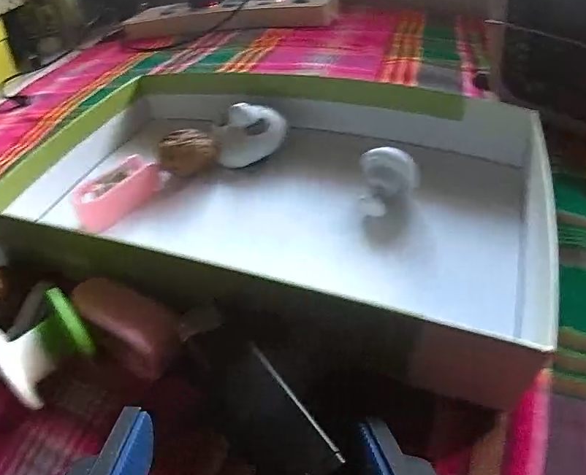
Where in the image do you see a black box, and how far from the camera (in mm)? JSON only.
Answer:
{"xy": [272, 407], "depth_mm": 109}

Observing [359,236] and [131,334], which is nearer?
[131,334]

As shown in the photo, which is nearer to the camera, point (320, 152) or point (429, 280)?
point (429, 280)

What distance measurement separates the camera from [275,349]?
0.142 m

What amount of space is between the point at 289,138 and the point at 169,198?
0.252 feet

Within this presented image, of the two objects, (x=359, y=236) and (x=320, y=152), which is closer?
(x=359, y=236)

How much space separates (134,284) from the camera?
0.510ft

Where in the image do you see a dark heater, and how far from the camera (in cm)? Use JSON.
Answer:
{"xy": [582, 42], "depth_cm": 20.5}

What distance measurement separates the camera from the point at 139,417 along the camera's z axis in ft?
0.327

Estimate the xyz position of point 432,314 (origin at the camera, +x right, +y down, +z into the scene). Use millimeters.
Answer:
(50, 26, 155)

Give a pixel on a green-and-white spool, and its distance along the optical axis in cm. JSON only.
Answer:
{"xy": [38, 345], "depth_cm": 13.1}

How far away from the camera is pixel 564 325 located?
147 mm

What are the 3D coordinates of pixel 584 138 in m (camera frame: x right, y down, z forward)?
(0.188, -0.070, 0.243)

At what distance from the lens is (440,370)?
122 mm

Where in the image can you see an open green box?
(538, 283)

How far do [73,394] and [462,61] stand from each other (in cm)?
37.4

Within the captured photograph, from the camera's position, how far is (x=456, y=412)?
127mm

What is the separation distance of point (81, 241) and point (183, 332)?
0.058 metres

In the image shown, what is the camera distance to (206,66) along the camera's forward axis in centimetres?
36.9

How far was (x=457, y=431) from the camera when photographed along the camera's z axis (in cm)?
12.2

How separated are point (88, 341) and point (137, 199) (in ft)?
0.297
